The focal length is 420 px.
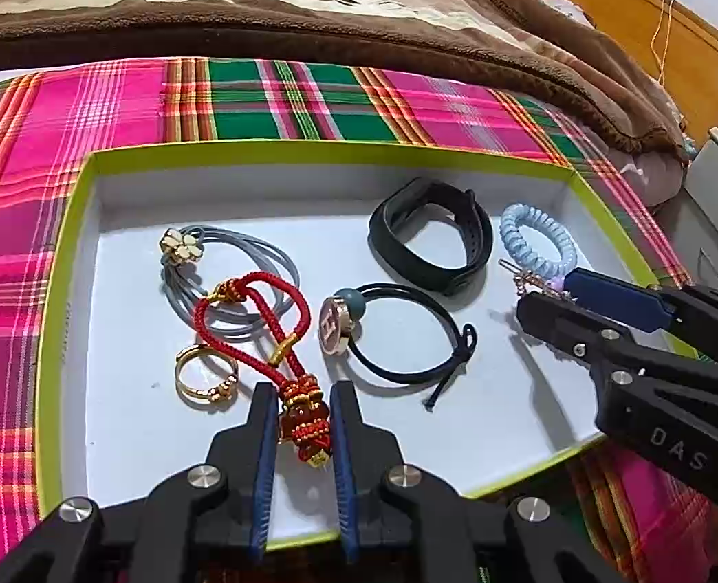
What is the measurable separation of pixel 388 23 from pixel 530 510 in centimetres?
70.0

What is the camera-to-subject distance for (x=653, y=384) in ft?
0.341

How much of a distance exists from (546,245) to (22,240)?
0.906 feet

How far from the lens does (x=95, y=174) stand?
14.5 centimetres

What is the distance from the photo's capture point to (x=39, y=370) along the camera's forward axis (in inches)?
3.41

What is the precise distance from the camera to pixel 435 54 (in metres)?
0.448

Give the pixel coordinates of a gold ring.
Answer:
(205, 377)

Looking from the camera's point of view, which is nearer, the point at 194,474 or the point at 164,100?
the point at 194,474

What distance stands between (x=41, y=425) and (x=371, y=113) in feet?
0.867

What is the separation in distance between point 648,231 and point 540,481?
26.8 cm

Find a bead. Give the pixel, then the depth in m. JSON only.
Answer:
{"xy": [410, 335], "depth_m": 0.169}

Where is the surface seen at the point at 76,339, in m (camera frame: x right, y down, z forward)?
(-0.092, 0.016, 0.116)

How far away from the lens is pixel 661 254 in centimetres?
28.9

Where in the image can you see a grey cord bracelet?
(238, 265)

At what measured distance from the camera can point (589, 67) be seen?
721 millimetres

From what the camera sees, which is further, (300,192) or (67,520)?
(300,192)

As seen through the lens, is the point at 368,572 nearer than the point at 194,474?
No

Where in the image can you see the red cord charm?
(305, 418)

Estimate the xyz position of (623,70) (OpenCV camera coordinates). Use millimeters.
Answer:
(630, -494, 737)

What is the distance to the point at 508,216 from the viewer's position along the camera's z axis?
22.8 cm

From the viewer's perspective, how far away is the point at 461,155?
0.213m
